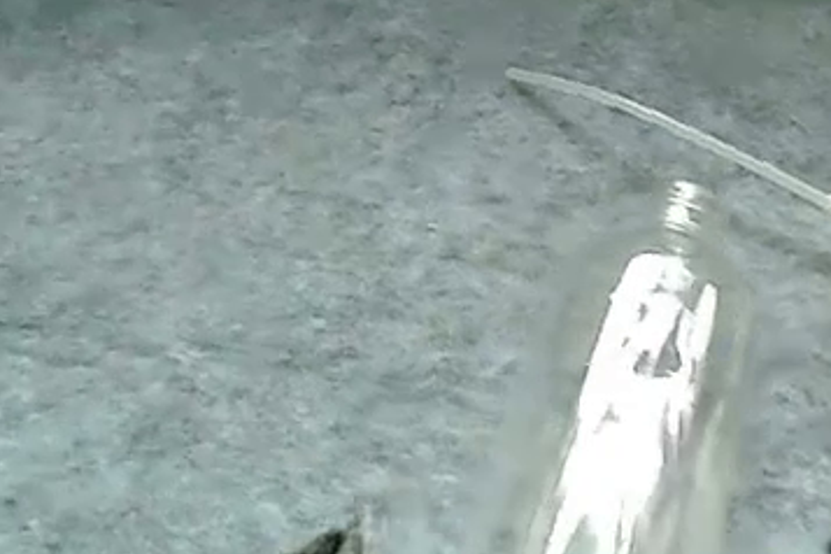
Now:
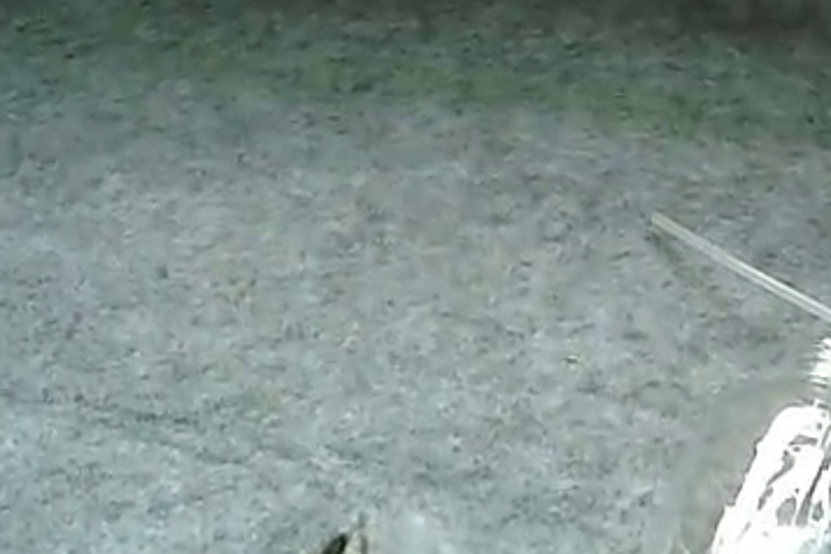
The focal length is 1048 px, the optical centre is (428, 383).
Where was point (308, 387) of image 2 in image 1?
[157, 280]
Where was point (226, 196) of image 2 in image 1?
[51, 84]
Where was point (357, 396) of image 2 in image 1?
[210, 286]
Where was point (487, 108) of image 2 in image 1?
out of view
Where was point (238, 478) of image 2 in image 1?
[92, 380]
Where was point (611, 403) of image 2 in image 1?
[473, 270]
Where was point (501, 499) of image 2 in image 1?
[367, 378]
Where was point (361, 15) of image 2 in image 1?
out of view
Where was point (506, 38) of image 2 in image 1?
out of view
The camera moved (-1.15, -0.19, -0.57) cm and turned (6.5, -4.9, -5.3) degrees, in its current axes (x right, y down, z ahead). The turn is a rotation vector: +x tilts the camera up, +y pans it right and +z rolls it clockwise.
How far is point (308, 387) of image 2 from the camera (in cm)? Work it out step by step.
Match in image 1: (157, 280)
Lens distortion: small
Corrected for the turn = (157, 280) rotated by (-6.5, 4.9, 5.3) degrees = (257, 380)
Shift in x = 257 - 308 = -51 px
Pixels from centre = 257 - 428 = -171 px
Depth = (focal length × move right - pixels from centre × move ahead) / shift = (1048 × (-1.15) - (-171) × (-0.57)) / (-51) = (-1205.2 - 97.47) / (-51) = -1302.67 / (-51) = 25.5 cm
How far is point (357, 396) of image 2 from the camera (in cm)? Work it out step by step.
Match in image 1: (210, 286)
Lens distortion: small
Corrected for the turn = (210, 286) rotated by (-6.5, 4.9, 5.3) degrees = (307, 390)
Shift in x = 307 - 357 = -50 px
Pixels from centre = 307 - 428 = -121 px
Depth = (focal length × move right - pixels from centre × move ahead) / shift = (1048 × (-1.15) - (-121) × (-0.57)) / (-50) = (-1205.2 - 68.97) / (-50) = -1274.17 / (-50) = 25.5 cm
